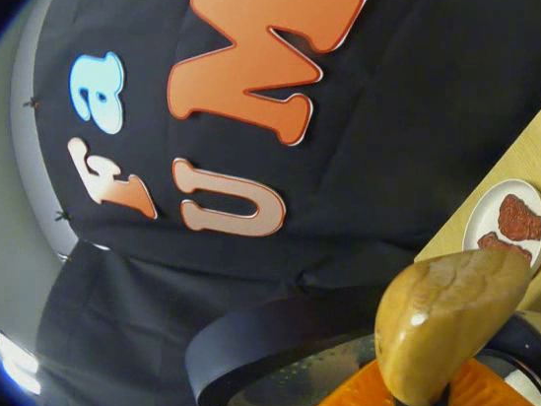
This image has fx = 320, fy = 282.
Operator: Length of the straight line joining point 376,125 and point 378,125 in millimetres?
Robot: 4 millimetres.
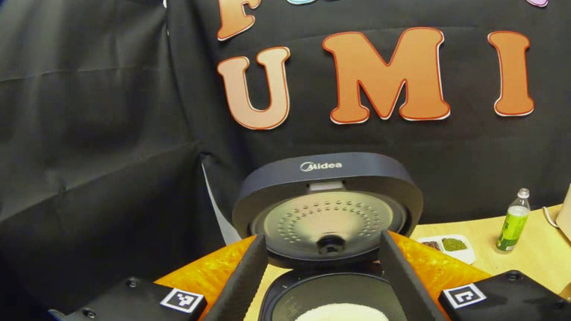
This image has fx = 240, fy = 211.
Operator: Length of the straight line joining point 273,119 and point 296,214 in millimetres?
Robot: 565 millimetres.
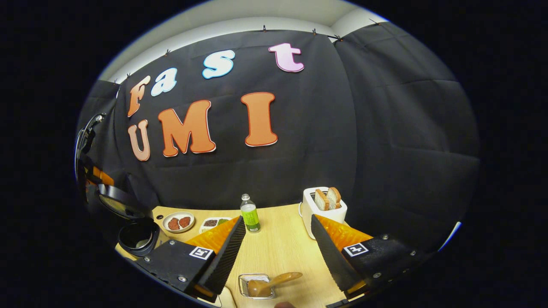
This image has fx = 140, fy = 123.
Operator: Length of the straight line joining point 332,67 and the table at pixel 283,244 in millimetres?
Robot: 1035 millimetres.
